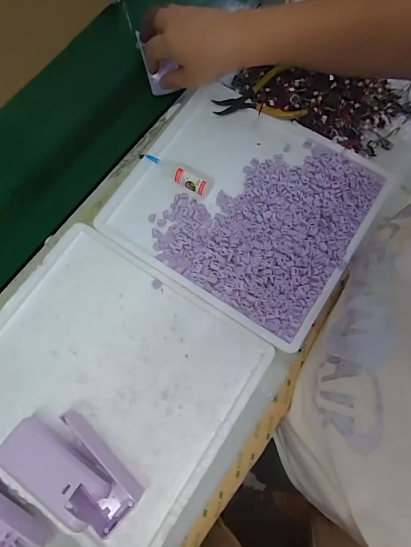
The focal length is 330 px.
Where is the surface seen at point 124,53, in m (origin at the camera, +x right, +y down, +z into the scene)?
(-0.096, -0.262, 0.388)

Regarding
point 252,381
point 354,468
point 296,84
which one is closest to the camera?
point 354,468

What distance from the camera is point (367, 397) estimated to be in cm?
22.0

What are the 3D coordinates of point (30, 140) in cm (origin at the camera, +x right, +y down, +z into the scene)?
(-21.6, -16.5, 40.6)

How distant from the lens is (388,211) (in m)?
0.409

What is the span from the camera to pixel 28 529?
302 millimetres

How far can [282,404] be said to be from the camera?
0.350m

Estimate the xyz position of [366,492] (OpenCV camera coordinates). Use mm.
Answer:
(104, 142, 212)

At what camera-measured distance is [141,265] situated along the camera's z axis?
1.237 feet

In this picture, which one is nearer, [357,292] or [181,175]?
[357,292]

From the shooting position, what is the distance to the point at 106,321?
0.363 meters

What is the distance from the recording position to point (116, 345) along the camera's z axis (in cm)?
35.7

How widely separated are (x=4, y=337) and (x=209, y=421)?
23.8cm

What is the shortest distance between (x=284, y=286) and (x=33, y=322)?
27.8 cm

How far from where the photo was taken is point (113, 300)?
1.215 feet

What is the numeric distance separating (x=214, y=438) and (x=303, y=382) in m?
0.108

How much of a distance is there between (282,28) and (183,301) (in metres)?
0.296

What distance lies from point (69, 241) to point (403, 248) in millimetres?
338

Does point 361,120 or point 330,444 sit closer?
point 330,444

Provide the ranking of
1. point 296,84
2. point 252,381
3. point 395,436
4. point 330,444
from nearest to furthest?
point 395,436 < point 330,444 < point 252,381 < point 296,84

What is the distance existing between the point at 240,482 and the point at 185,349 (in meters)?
0.144

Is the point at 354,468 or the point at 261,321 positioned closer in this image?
the point at 354,468

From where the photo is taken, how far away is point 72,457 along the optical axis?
0.304 metres
